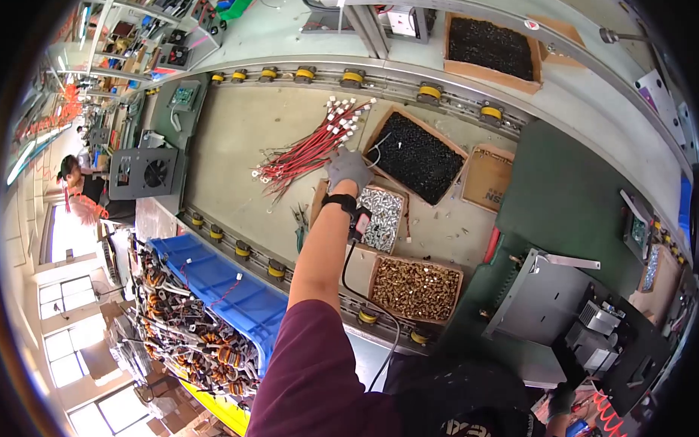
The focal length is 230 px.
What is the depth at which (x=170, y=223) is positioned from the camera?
2.658 feet

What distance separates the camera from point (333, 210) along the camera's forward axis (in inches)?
15.59

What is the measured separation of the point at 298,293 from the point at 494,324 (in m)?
0.37

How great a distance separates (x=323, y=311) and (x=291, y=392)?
0.13 m

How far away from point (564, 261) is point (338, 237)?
0.48 m

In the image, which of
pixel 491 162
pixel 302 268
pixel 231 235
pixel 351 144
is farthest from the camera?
pixel 231 235

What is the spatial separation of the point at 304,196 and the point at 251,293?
30.5 centimetres

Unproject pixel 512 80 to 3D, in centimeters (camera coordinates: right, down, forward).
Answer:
(32.5, -28.0, 31.5)

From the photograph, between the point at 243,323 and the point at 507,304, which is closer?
the point at 507,304

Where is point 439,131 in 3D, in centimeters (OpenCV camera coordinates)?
(20.7, -20.3, 48.2)

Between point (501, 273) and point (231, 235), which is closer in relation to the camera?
point (501, 273)

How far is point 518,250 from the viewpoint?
1.231 ft

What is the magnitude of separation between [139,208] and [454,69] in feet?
5.54

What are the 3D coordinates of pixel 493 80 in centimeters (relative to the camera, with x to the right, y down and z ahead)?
(29.0, -28.3, 34.0)

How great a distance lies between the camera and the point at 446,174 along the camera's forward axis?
48.3 centimetres

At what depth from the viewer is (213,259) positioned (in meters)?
0.68

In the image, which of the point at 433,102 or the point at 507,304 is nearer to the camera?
the point at 507,304

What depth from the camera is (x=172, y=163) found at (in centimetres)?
73.2

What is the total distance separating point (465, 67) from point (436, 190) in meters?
0.28

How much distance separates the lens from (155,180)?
26.74 inches

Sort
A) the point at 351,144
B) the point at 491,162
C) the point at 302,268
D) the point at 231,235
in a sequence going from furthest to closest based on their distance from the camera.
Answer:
1. the point at 231,235
2. the point at 351,144
3. the point at 491,162
4. the point at 302,268

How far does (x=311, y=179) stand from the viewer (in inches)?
24.60

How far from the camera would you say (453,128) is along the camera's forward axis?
1.533 feet
